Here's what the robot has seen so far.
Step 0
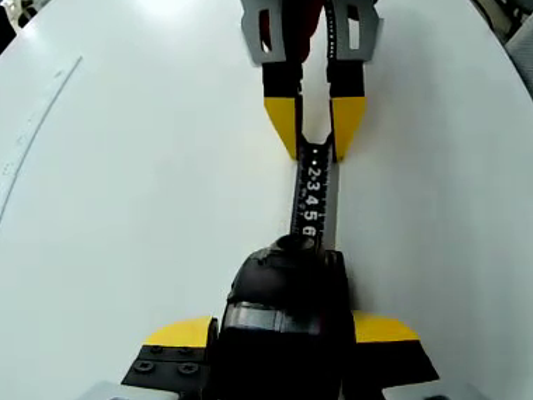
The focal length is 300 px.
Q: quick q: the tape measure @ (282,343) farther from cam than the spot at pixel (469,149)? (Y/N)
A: N
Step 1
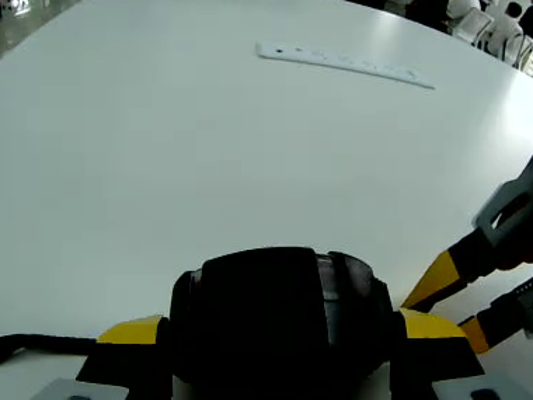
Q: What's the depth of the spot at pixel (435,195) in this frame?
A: 226 millimetres
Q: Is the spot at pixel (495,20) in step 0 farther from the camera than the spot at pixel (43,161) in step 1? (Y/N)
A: Y
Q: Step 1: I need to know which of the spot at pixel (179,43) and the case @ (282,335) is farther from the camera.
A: The spot at pixel (179,43)
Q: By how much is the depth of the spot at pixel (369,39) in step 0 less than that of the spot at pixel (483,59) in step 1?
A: 476 millimetres
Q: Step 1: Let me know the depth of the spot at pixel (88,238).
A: 164 millimetres
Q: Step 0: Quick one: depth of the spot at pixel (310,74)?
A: 238 millimetres
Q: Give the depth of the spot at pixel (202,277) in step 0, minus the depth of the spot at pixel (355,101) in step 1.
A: -118 millimetres
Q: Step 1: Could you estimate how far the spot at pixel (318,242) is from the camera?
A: 186 millimetres
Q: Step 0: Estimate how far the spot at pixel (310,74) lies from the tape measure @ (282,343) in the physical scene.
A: 221 millimetres
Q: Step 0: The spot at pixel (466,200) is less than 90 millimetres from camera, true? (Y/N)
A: N
